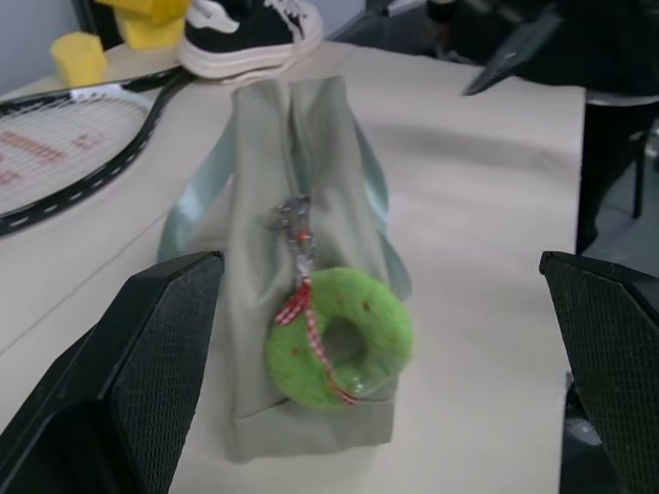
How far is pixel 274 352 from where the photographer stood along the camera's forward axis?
0.226 m

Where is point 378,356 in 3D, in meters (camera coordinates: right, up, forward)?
(0.022, -0.048, 0.212)

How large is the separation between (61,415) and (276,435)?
23.3cm

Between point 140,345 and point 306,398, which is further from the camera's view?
point 306,398

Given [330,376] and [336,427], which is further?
[336,427]

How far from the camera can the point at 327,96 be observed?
0.927 ft

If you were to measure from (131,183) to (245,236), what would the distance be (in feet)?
1.062

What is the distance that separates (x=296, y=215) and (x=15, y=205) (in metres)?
0.383

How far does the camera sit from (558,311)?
0.096 metres

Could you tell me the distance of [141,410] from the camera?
0.066m

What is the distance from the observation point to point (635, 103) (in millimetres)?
786

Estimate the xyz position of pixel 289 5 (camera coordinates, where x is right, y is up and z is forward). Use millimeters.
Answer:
(-63, 380, 739)

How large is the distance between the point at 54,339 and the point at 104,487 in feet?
1.127

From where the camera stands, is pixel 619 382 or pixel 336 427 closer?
pixel 619 382

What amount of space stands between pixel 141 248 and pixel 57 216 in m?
0.107

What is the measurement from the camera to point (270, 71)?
742mm

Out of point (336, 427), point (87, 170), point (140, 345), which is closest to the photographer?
point (140, 345)

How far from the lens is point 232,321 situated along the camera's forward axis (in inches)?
9.02

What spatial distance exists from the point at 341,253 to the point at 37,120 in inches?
21.99

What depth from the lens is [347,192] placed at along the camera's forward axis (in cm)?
24.2

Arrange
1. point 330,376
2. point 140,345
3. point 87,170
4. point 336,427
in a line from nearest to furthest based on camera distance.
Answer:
point 140,345 < point 330,376 < point 336,427 < point 87,170

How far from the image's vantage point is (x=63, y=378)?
61 mm

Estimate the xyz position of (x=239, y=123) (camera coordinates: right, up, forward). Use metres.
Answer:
(-0.051, 0.071, 0.272)
